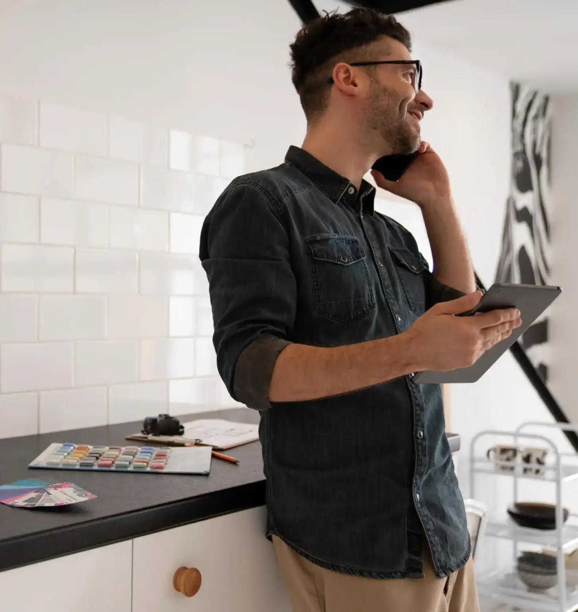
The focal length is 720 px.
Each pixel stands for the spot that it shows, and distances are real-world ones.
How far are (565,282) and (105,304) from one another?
116 inches

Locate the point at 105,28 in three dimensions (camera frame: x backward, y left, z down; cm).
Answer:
(-180, 46, -70)

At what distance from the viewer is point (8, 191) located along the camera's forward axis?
159 cm

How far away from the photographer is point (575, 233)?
3928 millimetres

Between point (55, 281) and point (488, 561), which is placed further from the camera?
point (488, 561)

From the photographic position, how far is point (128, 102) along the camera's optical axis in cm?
184

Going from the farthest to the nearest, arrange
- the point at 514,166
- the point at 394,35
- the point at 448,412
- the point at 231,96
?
the point at 514,166
the point at 448,412
the point at 231,96
the point at 394,35

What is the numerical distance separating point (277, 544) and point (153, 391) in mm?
857

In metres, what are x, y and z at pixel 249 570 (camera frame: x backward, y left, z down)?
(-1.15, 0.06, 0.42)

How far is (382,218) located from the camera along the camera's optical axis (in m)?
1.28

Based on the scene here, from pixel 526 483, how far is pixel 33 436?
2.65m

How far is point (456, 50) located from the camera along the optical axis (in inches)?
123

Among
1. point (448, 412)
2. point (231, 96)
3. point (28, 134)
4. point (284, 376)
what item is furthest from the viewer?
point (448, 412)

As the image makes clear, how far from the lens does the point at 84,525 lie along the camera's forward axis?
3.06ft

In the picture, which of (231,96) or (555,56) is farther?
(555,56)

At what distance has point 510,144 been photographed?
361 cm

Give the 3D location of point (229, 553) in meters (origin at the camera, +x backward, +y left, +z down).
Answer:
(-1.12, 0.09, 0.39)

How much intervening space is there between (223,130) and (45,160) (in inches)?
23.5

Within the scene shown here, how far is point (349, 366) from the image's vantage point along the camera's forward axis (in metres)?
0.89

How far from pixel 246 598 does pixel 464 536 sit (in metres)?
0.36

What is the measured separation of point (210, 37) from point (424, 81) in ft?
3.92

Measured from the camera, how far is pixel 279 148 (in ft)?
7.47

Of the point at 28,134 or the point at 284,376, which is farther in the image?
the point at 28,134
